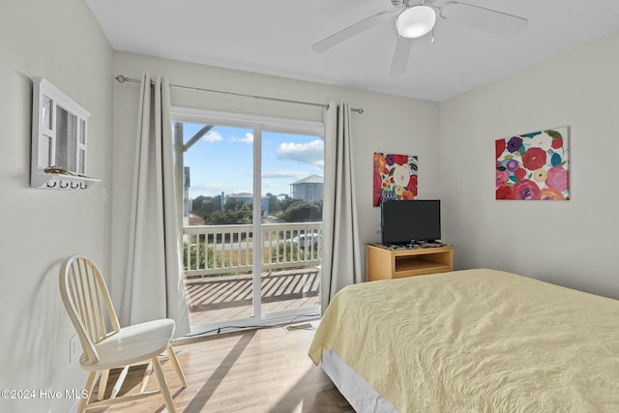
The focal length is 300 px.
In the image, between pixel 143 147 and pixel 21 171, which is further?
pixel 143 147

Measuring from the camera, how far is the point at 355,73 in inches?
119

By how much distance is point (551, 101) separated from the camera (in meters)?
2.64

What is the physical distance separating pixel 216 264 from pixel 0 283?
199 centimetres

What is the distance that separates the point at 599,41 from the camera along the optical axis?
2.31 meters

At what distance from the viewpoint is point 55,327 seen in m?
1.57

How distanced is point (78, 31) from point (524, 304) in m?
3.24

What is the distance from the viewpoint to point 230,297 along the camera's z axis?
10.3 feet

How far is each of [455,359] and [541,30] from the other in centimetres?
245

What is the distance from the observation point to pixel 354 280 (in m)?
3.28

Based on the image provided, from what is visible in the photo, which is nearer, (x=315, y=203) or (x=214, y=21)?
(x=214, y=21)

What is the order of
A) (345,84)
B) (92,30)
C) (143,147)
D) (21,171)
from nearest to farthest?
1. (21,171)
2. (92,30)
3. (143,147)
4. (345,84)

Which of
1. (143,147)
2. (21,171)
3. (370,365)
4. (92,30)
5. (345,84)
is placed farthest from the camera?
(345,84)

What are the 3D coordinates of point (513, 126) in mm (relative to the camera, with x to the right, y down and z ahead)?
(2006, -791, 2965)

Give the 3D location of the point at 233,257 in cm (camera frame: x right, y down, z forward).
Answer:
(-79, 53, 312)

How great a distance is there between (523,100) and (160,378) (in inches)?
144

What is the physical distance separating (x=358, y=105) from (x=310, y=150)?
2.49ft

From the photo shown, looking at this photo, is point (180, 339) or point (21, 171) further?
point (180, 339)

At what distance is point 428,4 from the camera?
74.5 inches

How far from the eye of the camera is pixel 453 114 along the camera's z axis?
3697 millimetres

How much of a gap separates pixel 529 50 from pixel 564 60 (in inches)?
12.1

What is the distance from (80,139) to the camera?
1852 millimetres

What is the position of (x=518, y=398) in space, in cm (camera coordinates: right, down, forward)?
(69, 64, 100)
